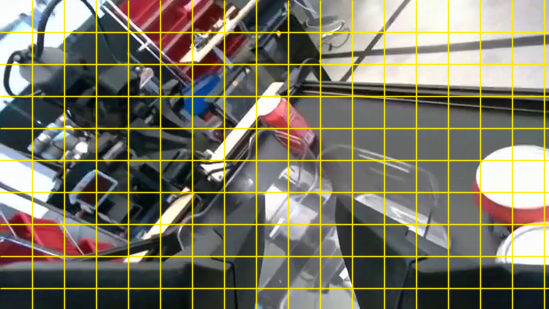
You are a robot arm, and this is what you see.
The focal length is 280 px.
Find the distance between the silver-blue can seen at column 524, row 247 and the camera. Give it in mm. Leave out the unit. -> 183
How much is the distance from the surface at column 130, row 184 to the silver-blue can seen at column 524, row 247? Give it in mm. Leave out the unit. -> 3212
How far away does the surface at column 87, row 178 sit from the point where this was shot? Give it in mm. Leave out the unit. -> 2327
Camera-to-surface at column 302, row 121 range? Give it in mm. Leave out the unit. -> 568
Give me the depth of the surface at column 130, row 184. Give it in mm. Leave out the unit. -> 2904
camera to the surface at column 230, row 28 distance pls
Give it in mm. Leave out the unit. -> 2733
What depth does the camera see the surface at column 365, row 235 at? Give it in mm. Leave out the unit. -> 78
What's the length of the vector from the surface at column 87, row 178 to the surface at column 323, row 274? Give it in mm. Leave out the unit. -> 2546
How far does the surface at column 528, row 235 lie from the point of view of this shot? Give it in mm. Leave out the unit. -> 185
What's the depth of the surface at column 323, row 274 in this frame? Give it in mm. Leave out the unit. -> 397
